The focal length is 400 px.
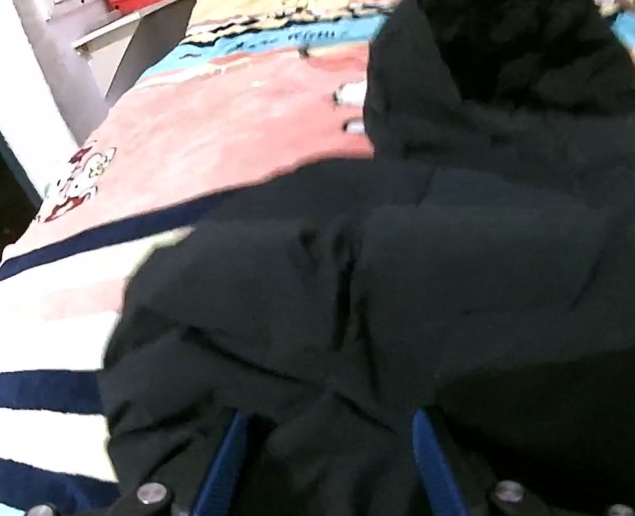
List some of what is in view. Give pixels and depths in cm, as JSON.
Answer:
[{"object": "bed", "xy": [220, 135], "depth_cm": 41.9}]

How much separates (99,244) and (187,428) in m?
0.27

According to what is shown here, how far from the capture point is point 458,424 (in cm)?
9.6

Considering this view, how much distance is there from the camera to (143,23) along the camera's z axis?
0.96 m

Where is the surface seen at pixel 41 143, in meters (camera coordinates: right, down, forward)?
(-0.780, -0.355, 0.907)

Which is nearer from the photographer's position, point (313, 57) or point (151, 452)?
point (151, 452)

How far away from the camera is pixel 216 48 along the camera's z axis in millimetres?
865

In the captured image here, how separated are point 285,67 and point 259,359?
616 millimetres

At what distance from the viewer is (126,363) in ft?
0.39

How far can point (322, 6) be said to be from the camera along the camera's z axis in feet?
3.27

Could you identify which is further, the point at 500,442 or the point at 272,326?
the point at 272,326

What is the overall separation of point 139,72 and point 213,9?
304mm

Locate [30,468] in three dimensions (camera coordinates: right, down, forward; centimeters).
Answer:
(-18.6, 12.5, 17.9)

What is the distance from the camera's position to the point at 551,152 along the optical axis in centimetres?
23.2

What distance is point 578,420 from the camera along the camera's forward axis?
8.4 centimetres

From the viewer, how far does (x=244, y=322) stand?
119 millimetres

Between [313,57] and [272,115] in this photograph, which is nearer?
[272,115]

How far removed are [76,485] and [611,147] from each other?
0.42 m
